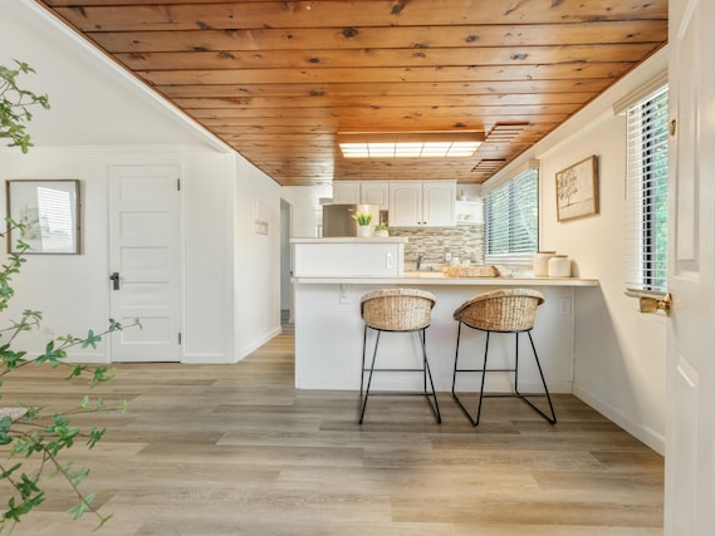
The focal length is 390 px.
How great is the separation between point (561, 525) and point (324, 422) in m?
1.44

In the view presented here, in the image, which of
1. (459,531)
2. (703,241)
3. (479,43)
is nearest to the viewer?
(703,241)

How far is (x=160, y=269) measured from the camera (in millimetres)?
4081

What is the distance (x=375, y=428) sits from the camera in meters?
2.46

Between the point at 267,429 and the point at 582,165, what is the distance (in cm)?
292

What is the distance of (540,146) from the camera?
3.61 metres

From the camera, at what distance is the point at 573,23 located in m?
1.81

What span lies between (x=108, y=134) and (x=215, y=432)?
10.00 feet

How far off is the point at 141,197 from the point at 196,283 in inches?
40.9

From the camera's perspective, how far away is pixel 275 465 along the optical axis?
2042mm

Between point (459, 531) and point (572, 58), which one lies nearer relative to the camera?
point (459, 531)

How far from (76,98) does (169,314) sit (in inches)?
80.9

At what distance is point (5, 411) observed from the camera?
2.80 metres

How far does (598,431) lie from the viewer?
2407mm

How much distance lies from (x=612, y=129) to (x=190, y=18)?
2599mm

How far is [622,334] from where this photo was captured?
8.23ft

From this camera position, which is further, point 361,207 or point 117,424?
point 361,207

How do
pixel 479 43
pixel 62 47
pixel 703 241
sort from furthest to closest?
pixel 62 47
pixel 479 43
pixel 703 241

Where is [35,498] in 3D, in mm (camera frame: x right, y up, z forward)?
(-637, -458, 796)

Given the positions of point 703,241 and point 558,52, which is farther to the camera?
point 558,52

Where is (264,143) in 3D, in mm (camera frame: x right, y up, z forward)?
(-877, 1178, 3739)

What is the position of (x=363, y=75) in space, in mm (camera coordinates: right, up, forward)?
(40, 1146, 2334)

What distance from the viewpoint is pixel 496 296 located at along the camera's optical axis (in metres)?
2.48
